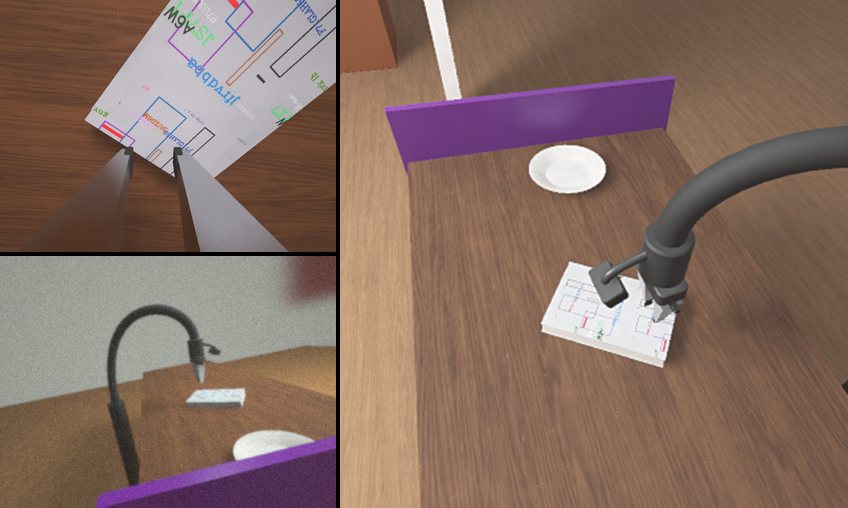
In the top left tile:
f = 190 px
Let me know the depth of the book at 229,74.

About 0.170 m.

Work out how far pixel 256,109 is from the camera's viewpoint.

About 0.189 m.

Give me the depth of pixel 205,15.

About 0.146 m.

